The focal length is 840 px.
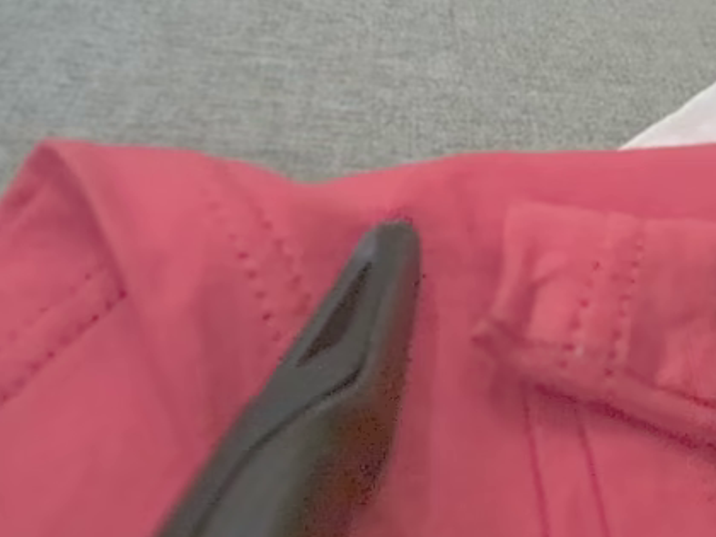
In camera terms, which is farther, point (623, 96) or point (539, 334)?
point (623, 96)

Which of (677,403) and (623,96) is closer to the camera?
(677,403)

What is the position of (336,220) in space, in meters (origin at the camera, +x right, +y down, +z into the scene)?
(-0.002, -0.006, 0.110)

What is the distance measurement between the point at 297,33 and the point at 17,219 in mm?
62

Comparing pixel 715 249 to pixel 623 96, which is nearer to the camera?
pixel 715 249

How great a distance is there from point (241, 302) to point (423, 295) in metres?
0.021

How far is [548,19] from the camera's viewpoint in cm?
16.8

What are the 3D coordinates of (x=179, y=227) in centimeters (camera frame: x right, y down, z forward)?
(-2.1, -0.5, 10.8)

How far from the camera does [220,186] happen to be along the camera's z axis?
0.112 m

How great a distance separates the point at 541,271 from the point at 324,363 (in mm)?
28

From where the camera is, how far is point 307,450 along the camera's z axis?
7.9 cm

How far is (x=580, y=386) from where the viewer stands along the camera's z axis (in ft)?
0.304

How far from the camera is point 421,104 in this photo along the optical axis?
0.475 feet

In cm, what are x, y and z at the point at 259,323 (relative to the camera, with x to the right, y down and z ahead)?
(-1.1, 0.6, 10.2)

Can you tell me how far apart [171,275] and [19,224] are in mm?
26

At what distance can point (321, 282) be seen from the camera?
0.345 feet

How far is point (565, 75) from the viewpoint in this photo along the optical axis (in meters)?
0.153

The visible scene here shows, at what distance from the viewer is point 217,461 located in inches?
3.08

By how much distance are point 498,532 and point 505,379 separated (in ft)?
0.058

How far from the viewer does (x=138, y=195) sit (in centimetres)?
11.1

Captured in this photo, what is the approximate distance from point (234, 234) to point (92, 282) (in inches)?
0.74
